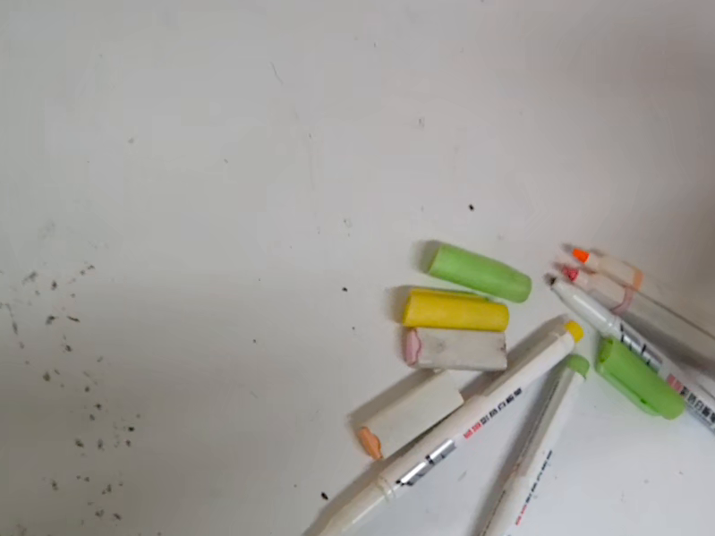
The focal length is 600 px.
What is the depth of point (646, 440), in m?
0.252
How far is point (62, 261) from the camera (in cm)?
18.7
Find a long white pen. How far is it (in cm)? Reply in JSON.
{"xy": [538, 450], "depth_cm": 22.4}
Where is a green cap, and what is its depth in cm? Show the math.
Position in the image: (460, 268)
Opposite edges: (433, 257), (530, 290)
Apparent size = √((530 − 433)² + (290 − 257)²) = 102 px
Physical size ≈ 4.1 cm
Distance = focal length × physical size ÷ apparent size = 600 × 4.1 ÷ 102 = 24.1 cm
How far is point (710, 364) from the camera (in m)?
0.262
